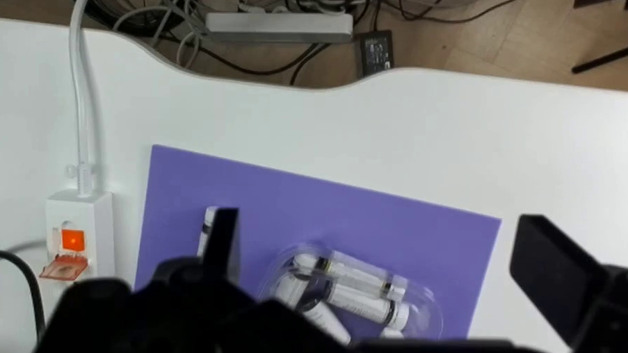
Locate any container and estimate the distance from the camera (cm). Don't guess: give N/A if it isn't shown.
<426, 319>, 50 cm
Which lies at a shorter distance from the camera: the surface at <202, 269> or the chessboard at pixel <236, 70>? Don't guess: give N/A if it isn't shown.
N/A
